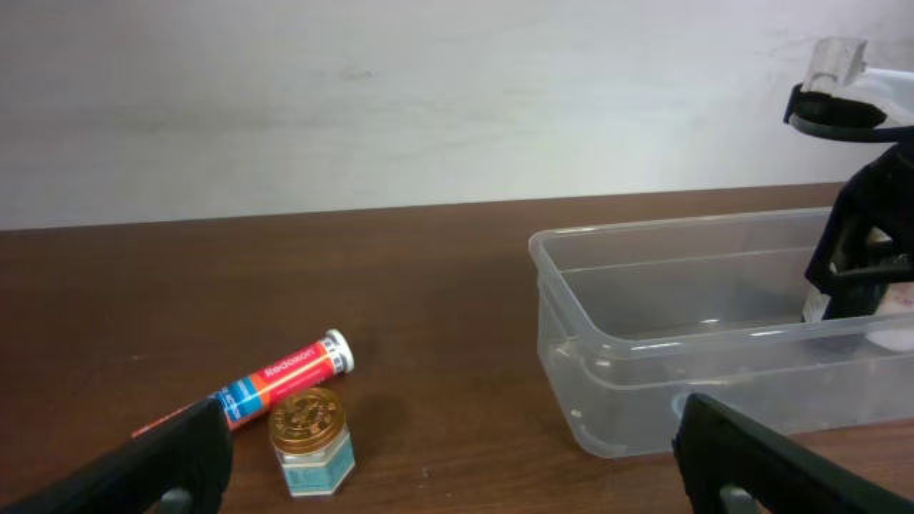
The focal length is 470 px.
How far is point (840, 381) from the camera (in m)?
0.26
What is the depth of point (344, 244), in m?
0.53
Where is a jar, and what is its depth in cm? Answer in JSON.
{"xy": [309, 433], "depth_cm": 24.3}
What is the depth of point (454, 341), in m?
0.38
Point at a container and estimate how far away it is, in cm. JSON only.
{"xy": [674, 294], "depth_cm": 37.0}
